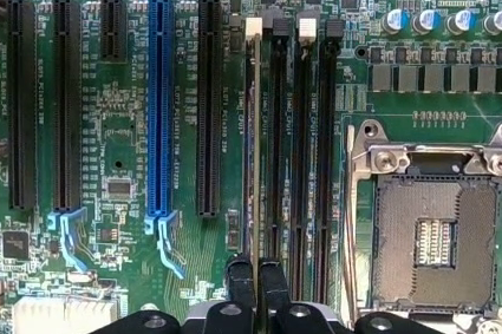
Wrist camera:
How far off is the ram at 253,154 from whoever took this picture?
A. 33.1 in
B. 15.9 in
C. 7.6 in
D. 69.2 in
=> C
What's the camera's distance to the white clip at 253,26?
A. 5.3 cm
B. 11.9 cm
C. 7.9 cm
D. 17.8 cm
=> D
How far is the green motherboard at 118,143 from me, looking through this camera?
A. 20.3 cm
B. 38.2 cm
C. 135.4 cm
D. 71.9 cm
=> A
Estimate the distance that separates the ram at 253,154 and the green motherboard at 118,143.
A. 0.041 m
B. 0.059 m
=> B
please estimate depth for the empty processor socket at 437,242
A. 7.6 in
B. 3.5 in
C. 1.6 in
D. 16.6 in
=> A
